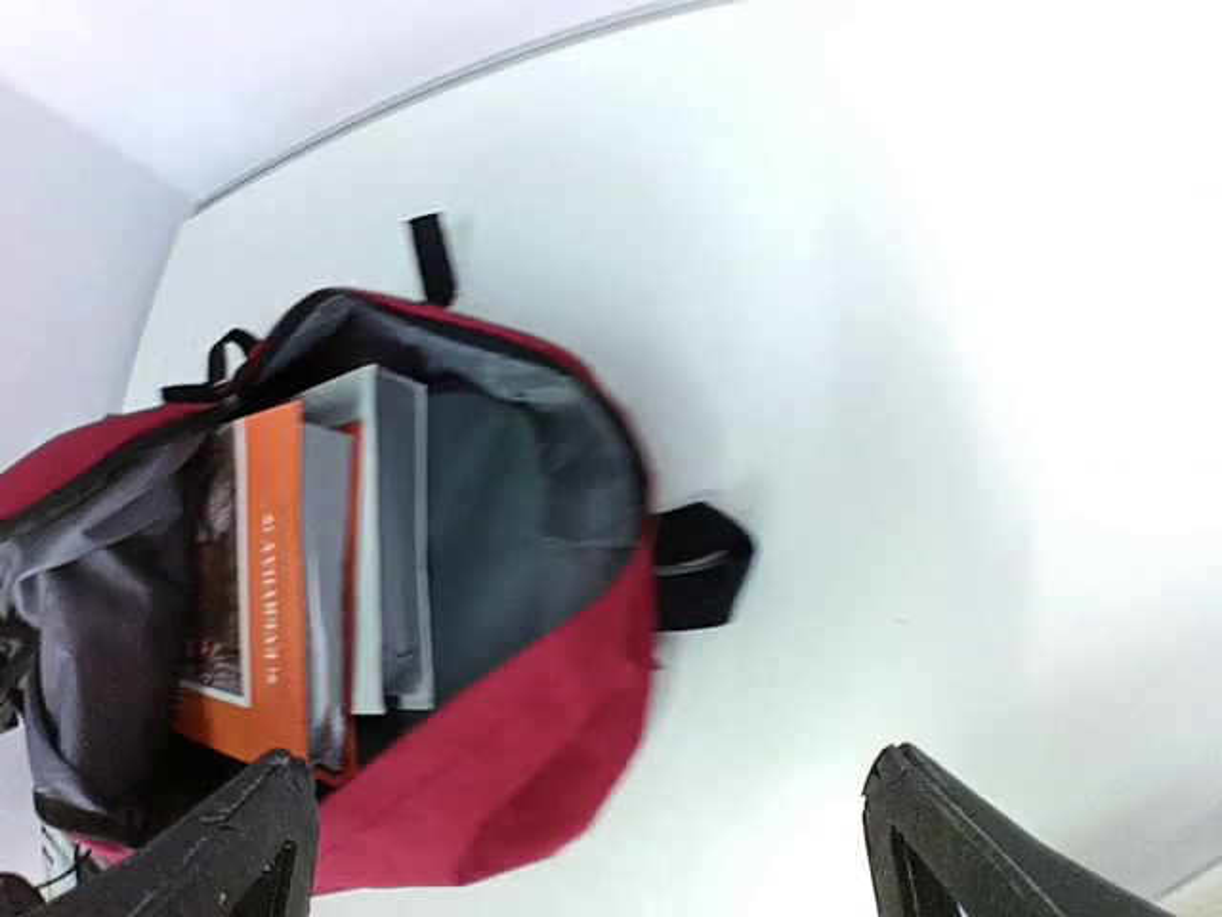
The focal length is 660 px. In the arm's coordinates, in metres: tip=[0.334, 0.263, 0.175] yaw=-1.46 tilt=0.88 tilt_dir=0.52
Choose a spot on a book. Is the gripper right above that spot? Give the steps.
Book: pixel (264, 660)
Going straight down, the gripper lands at: (795, 711)
Gap right in the picture ≈ -0.226 m
Gap up in the picture ≈ 0.017 m
Picture right, in the arm's axes = (cos(yaw), sin(yaw)) = (cos(-1.46), sin(-1.46)) = (0.111, -0.994)
Picture up, in the arm's axes = (-sin(yaw), cos(yaw)) = (0.994, 0.111)
Move = gap right × picture right + gap up × picture up = -0.226 × (0.111, -0.994) + 0.017 × (0.994, 0.111) = (-0.008, 0.227) m
Target = tip + move = (0.334, 0.263) + (-0.008, 0.227) = (0.326, 0.490) m
Length of the move = √((-0.008)² + 0.227²) = 0.227 m
Lined up (within 0.02 m)? 0.227 ≥ 0.02, so no
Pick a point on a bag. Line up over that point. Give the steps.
Bag: pixel (558, 577)
Going straight down, the gripper lands at: (795, 711)
Gap right in the picture ≈ -0.099 m
Gap up in the picture ≈ 0.062 m
Picture right, in the arm's axes = (cos(yaw), sin(yaw)) = (cos(-1.46), sin(-1.46)) = (0.111, -0.994)
Picture up, in the arm's axes = (-sin(yaw), cos(yaw)) = (0.994, 0.111)
Move = gap right × picture right + gap up × picture up = -0.099 × (0.111, -0.994) + 0.062 × (0.994, 0.111) = (0.051, 0.105) m
Target = tip + move = (0.334, 0.263) + (0.051, 0.105) = (0.385, 0.368) m
Length of the move = √(0.051² + 0.105²) = 0.117 m
Lined up already (within 0.02 m)? 0.117 ≥ 0.02, so no
